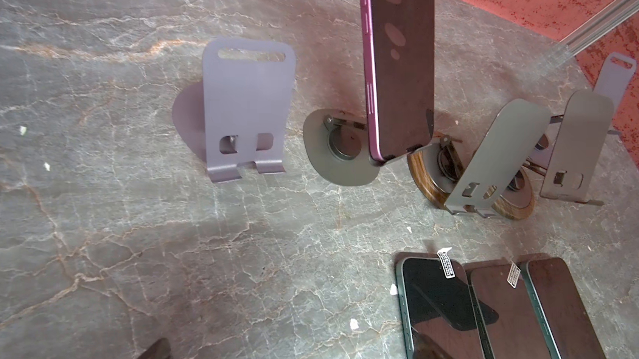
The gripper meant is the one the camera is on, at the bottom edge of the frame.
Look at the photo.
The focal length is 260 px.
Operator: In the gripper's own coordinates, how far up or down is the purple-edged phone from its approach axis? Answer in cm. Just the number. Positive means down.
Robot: -12.3
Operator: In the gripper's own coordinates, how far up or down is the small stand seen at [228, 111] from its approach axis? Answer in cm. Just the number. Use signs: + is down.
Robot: -6.4
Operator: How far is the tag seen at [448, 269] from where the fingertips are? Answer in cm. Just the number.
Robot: 19.5
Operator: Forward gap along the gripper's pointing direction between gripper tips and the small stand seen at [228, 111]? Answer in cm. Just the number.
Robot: 11.1
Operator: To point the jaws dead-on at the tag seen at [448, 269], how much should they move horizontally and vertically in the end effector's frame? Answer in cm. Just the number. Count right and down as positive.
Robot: [14.2, 6.3]
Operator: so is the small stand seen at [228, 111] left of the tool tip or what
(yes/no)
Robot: Yes.
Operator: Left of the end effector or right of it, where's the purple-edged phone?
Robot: right
